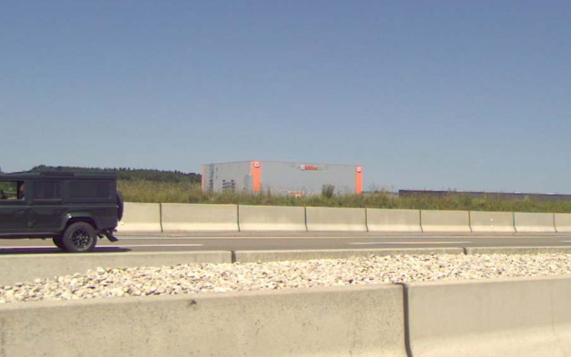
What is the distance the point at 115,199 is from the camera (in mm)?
15864

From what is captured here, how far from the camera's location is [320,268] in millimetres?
6101

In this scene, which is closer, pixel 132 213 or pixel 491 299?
pixel 491 299

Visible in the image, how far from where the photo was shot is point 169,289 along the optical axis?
4.84 metres

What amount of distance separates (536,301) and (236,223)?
21.5 metres

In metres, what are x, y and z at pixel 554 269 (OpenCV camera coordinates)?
(3.02, 0.98, 7.02)

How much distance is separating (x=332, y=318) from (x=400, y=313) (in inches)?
27.0

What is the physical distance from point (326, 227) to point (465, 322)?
78.2 ft

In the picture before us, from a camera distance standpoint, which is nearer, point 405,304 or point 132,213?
point 405,304

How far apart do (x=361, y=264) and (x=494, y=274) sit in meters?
1.43

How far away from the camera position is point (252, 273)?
229 inches

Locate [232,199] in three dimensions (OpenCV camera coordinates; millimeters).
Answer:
(-2608, 1009, 30661)

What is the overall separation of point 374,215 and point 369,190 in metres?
5.11

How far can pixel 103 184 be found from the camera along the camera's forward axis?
51.8 feet

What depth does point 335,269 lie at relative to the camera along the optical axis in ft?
20.2

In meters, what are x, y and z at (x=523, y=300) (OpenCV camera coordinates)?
(2.15, 1.06, 5.64)

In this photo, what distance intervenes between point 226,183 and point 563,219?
21292mm

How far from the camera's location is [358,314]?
4.73 m

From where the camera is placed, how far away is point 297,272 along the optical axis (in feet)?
19.2

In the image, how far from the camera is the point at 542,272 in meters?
6.23

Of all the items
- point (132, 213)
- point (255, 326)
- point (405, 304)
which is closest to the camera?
point (255, 326)

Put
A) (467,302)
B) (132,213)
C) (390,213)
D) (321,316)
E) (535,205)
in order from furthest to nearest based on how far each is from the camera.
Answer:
1. (535,205)
2. (390,213)
3. (132,213)
4. (467,302)
5. (321,316)
